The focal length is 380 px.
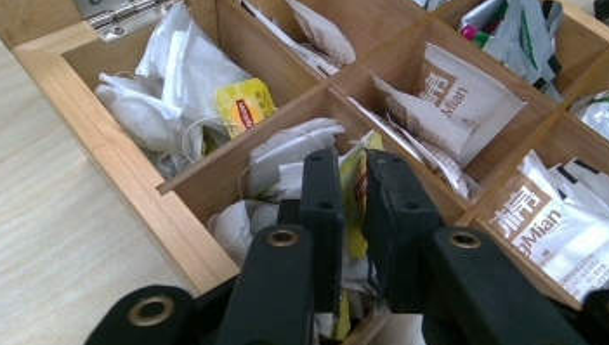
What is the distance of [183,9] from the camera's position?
15.6cm

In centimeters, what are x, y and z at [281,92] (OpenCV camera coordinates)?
(-1.0, -3.6, 16.8)

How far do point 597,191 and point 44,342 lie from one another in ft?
0.779

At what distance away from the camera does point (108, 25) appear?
0.150 m

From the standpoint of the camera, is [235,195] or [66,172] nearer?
[235,195]

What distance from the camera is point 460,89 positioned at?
167mm

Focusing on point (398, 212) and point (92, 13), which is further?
point (92, 13)

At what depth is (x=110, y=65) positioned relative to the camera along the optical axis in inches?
5.96

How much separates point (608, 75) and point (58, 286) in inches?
11.13

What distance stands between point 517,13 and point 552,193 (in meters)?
0.093

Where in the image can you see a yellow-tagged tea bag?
(353, 182)

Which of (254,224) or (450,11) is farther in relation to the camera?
(450,11)

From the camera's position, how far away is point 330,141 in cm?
14.6

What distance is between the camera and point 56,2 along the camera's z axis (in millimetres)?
140

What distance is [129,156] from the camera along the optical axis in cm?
12.0

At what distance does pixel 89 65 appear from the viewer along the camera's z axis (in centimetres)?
14.6

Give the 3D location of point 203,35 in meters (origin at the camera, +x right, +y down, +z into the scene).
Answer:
(-0.043, -0.059, 0.161)

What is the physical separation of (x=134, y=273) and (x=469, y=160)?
170mm
